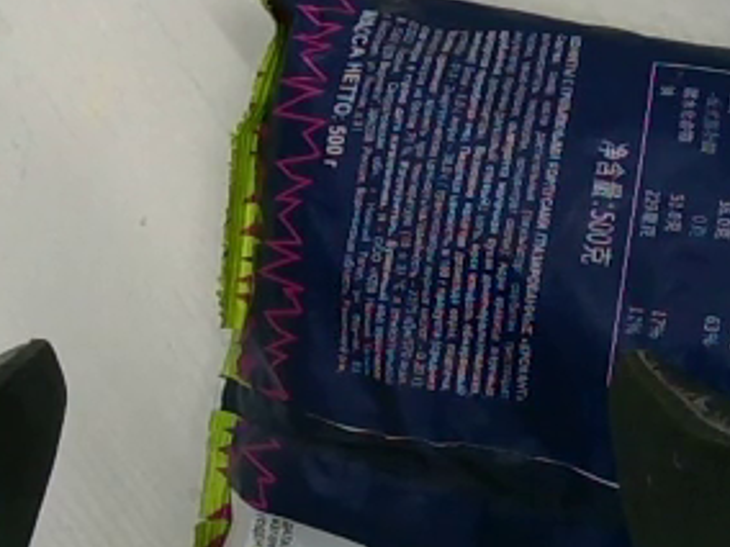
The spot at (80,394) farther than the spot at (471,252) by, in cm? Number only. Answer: 7.4
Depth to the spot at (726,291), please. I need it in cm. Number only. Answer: 17.5
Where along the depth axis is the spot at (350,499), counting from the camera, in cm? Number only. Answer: 19.7
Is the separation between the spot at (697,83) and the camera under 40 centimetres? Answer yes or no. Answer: yes
